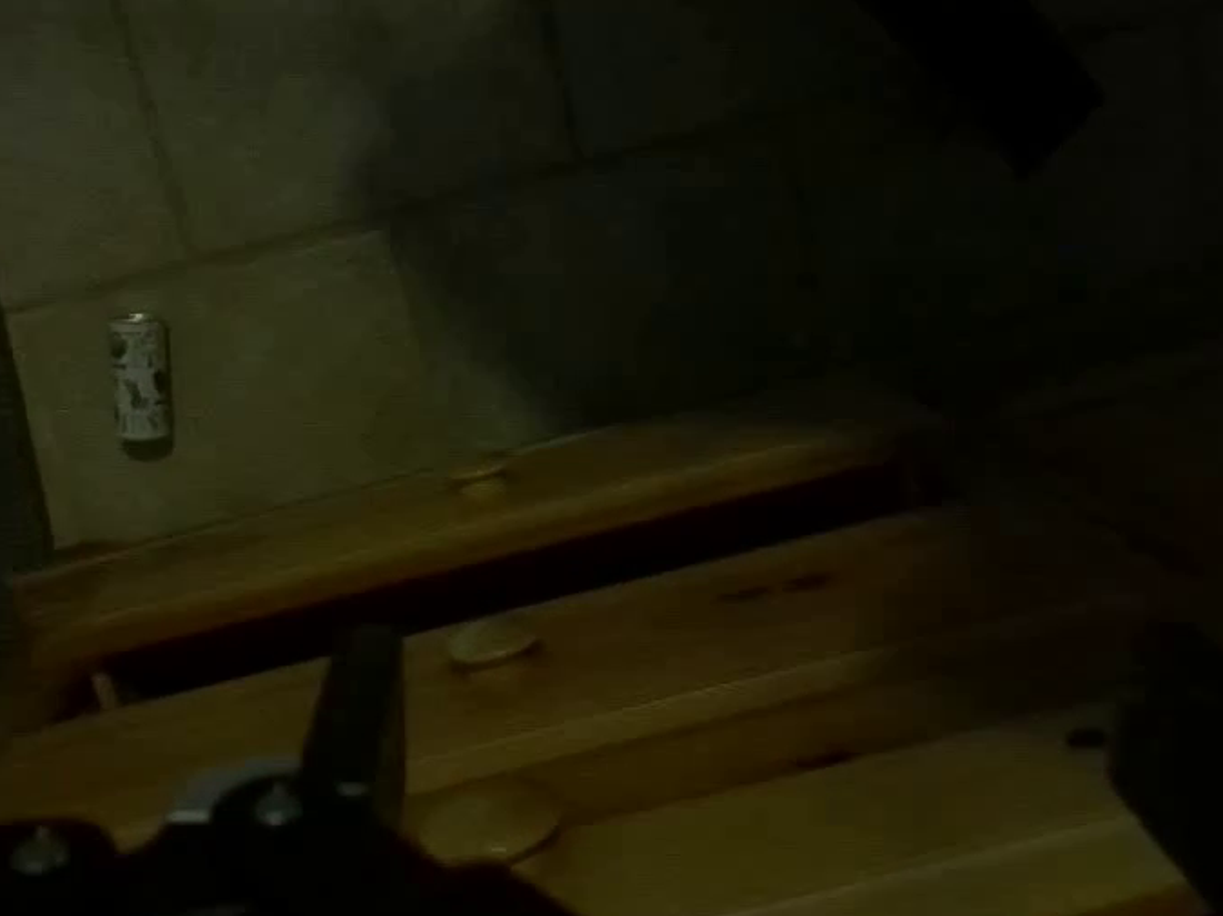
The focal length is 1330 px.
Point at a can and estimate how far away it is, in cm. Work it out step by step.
Location: (140, 381)
Endpoints: (137, 312), (146, 457)
Span in the image = sqrt((146 - 137)^2 + (457 - 312)^2) = 145 px
True span ≈ 11.4 cm
Depth = focal length * true span / span in the image = 1330 * 11.4 / 145 = 104.6 cm
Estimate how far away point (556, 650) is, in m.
0.604
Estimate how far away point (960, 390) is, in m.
1.035
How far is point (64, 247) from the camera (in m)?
1.020
